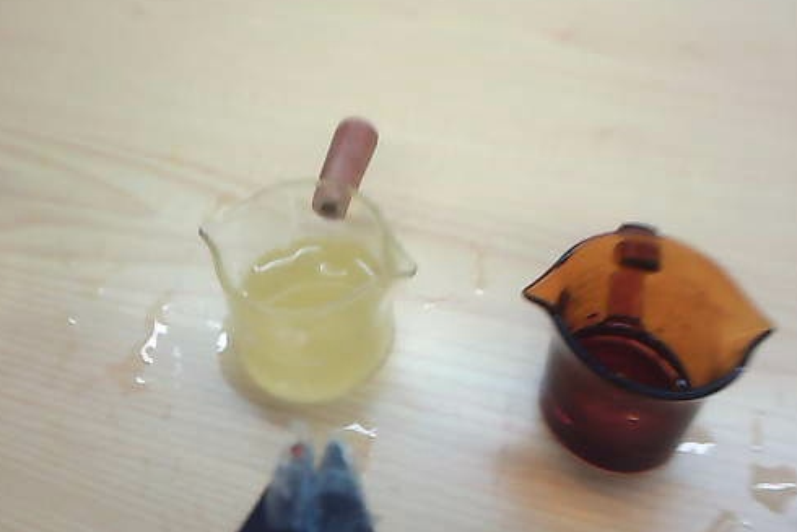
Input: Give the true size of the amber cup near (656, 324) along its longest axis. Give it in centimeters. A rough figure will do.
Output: 8 centimeters.
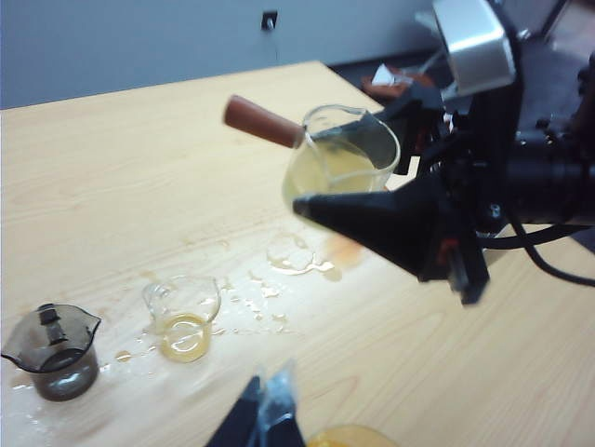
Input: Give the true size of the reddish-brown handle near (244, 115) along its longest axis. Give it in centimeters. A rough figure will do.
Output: 5 centimeters.
